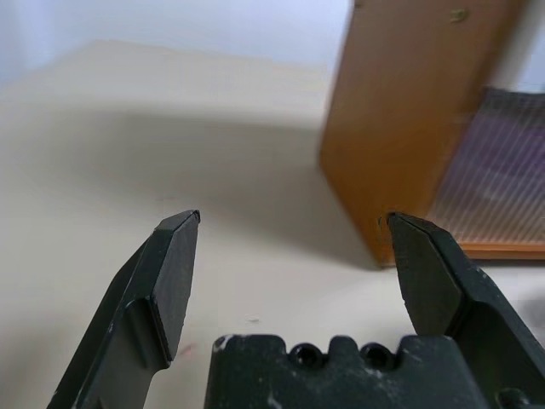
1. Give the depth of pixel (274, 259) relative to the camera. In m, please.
0.199 m.
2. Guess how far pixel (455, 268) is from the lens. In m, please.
0.074 m.
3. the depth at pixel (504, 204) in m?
0.195 m.
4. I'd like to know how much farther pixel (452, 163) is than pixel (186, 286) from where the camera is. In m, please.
0.076 m.
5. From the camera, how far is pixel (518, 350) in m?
0.062 m.
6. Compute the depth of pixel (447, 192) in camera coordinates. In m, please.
0.181 m.
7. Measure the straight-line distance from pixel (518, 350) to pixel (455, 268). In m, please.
0.019 m.
